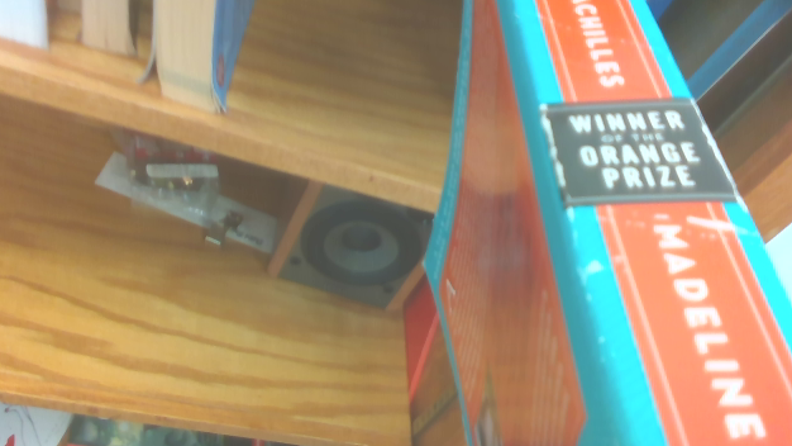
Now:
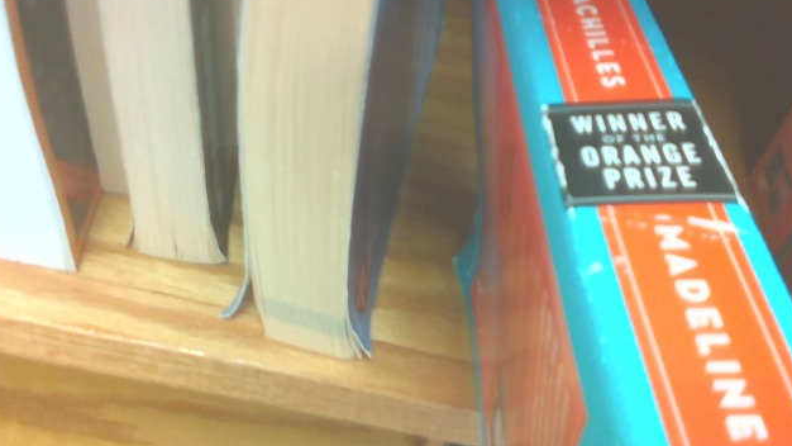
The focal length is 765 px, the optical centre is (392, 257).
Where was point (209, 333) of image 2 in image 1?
[129, 90]
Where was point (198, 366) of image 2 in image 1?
[123, 108]
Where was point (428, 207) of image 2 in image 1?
[264, 40]
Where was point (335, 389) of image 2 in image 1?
[204, 128]
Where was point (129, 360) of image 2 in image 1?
[82, 101]
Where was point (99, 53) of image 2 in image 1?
out of view
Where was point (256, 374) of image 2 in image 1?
[157, 115]
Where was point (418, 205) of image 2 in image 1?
[257, 38]
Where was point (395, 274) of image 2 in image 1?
[241, 74]
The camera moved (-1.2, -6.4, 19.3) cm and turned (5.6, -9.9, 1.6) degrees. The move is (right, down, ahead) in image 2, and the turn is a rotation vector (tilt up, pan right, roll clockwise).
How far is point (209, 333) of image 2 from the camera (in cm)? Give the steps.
Match in image 1: (129, 90)
Lens distortion: small
With the camera's turn undone = (129, 90) rotated by (-5.6, 9.9, -1.6) degrees = (270, 178)
Shift in y = 178 - 333 = -155 px
Pixels from centre = 178 - 257 = -79 px
Depth = (focal length * move down - pixels from centre * move ahead) / shift = (765 * (-6.4) - (-79) * 19.3) / (-155) = (-4896 - (-1524.7)) / (-155) = -3371.3 / (-155) = 21.8 cm
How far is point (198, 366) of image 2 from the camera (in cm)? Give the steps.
Match in image 1: (123, 108)
Lens distortion: small
With the camera's turn undone = (123, 108) rotated by (-5.6, 9.9, -1.6) degrees = (264, 195)
Shift in y = 195 - 366 = -171 px
Pixels from centre = 195 - 257 = -62 px
Depth = (focal length * move down - pixels from centre * move ahead) / shift = (765 * (-6.4) - (-62) * 19.3) / (-171) = (-4896 - (-1196.6)) / (-171) = -3699.4 / (-171) = 21.6 cm
